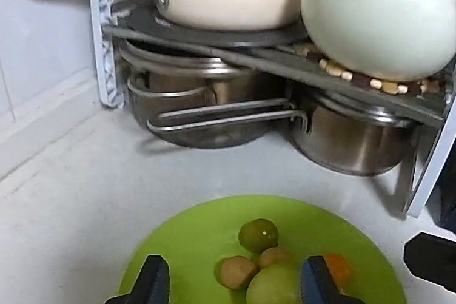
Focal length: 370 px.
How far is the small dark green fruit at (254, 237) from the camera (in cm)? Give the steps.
True span ≈ 3.4 cm
Edges: (239, 244), (277, 227)
Apparent span = √((277 − 239)² + (244 − 227)²) = 42 px
Depth = focal length × true span ÷ apparent span = 370 × 3.4 ÷ 42 = 30.0 cm
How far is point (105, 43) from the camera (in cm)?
40.7
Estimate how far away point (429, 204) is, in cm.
37.5
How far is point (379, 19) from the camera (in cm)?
25.4
